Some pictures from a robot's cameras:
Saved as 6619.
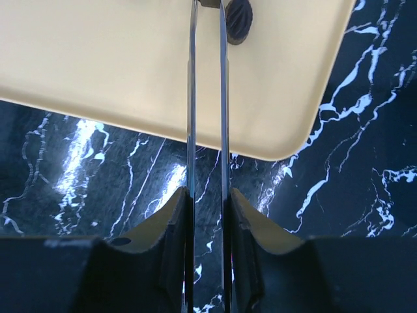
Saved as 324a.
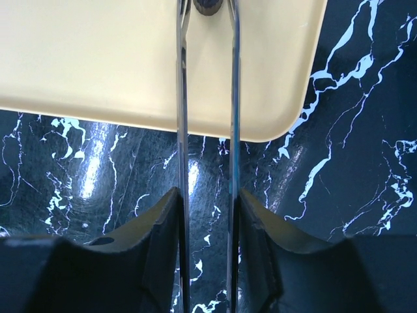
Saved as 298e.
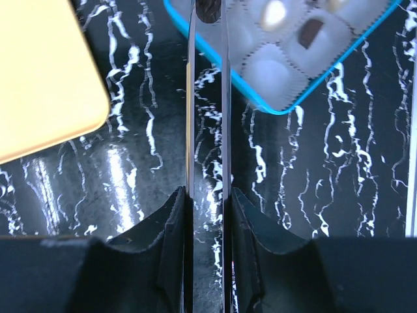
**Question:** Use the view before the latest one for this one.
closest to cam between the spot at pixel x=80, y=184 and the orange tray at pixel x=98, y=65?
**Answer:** The orange tray at pixel x=98, y=65.

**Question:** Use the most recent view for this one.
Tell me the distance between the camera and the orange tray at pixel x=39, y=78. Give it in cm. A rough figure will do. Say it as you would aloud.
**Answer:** Thirty-two centimetres.

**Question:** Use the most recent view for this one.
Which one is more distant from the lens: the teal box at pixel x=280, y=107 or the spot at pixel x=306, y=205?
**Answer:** The spot at pixel x=306, y=205.

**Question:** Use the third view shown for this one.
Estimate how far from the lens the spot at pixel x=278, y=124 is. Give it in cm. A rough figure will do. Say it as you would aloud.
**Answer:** Thirty-four centimetres.

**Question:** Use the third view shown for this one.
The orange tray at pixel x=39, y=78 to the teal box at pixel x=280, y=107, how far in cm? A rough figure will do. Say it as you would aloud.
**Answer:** Thirty-one centimetres.

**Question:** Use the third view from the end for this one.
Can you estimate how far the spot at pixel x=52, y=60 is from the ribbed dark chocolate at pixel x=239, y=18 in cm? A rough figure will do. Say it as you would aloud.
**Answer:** Sixteen centimetres.

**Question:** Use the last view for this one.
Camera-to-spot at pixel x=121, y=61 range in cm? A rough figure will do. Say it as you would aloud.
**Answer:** Thirty-two centimetres.

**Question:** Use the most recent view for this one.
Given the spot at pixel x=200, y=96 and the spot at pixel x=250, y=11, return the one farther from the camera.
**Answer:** The spot at pixel x=200, y=96.

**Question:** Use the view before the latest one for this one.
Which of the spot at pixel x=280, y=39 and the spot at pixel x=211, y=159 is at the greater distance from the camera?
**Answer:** The spot at pixel x=211, y=159.

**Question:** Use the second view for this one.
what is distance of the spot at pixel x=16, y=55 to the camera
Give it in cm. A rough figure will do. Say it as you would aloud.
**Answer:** Twenty centimetres.

